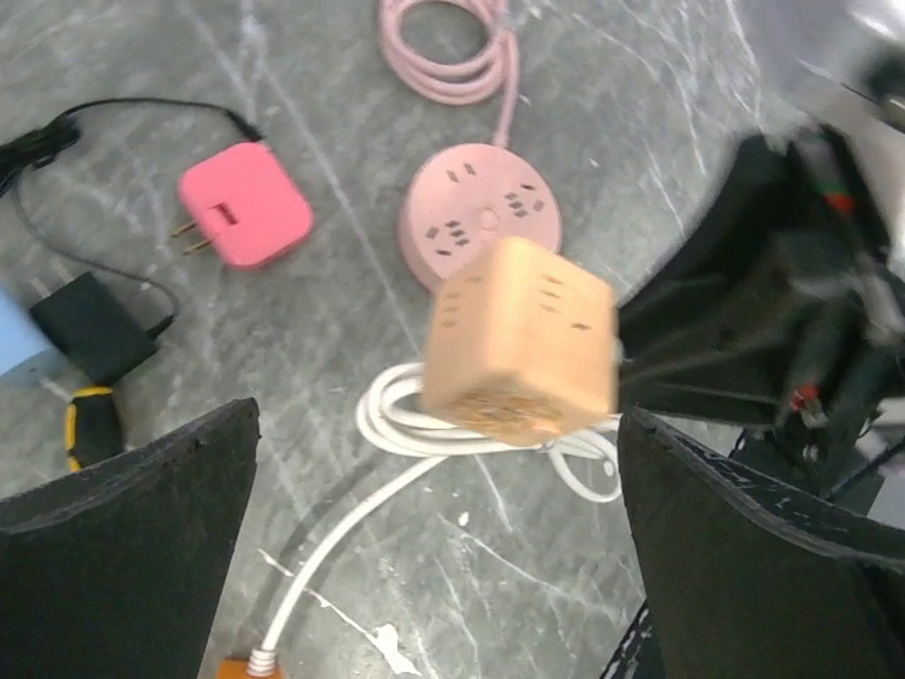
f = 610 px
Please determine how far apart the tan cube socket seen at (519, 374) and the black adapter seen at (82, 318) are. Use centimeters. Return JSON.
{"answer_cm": 23.3}
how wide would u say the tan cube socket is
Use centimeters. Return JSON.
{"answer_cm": 6.9}
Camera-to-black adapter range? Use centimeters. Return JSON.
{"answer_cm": 30.2}
